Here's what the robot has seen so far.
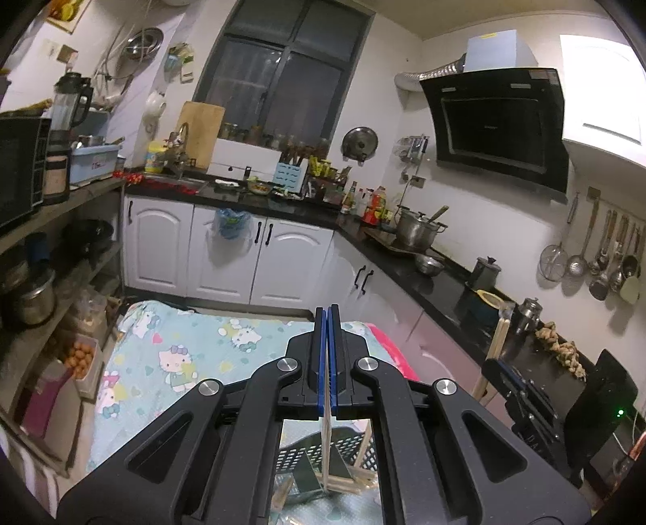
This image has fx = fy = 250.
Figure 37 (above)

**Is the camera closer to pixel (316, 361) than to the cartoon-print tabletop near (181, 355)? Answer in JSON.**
{"result": true}

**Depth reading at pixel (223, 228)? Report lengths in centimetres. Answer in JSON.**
{"result_cm": 121.3}

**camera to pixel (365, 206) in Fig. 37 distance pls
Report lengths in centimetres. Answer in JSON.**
{"result_cm": 176.8}

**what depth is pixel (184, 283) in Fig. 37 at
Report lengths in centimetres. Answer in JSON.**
{"result_cm": 132.7}

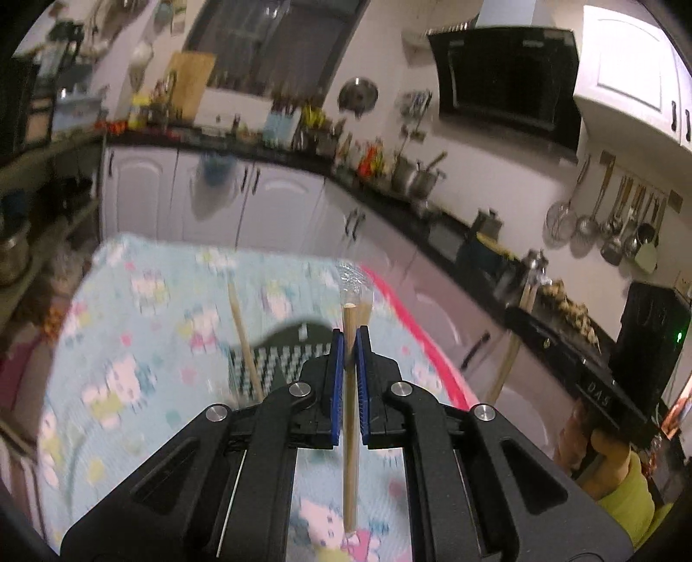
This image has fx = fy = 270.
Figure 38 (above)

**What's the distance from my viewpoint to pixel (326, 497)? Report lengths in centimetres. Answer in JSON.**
{"result_cm": 24.8}

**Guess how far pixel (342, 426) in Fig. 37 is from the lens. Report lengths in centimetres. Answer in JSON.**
{"result_cm": 28.2}

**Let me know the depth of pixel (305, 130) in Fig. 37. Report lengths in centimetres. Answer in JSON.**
{"result_cm": 179.5}

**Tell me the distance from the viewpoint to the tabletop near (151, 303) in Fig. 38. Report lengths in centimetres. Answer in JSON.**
{"result_cm": 40.3}

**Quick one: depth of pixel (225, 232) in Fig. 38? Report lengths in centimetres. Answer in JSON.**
{"result_cm": 137.3}

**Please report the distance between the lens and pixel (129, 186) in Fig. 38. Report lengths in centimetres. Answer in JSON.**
{"result_cm": 96.3}

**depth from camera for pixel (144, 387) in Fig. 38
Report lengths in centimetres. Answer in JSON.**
{"result_cm": 27.1}

